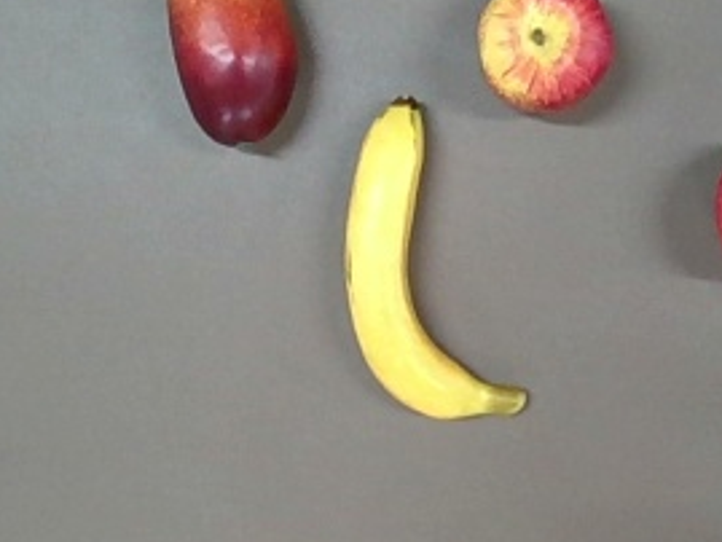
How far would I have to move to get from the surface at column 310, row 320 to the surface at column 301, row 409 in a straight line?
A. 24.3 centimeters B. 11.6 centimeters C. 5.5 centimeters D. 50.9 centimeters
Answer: C
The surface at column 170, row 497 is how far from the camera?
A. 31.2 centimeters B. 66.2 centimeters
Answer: B
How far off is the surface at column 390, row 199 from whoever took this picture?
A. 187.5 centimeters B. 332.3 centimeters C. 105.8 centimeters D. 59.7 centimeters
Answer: D
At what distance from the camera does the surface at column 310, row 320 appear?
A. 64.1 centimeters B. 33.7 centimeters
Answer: A
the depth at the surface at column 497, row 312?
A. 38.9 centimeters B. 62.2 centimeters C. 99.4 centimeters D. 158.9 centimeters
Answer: B
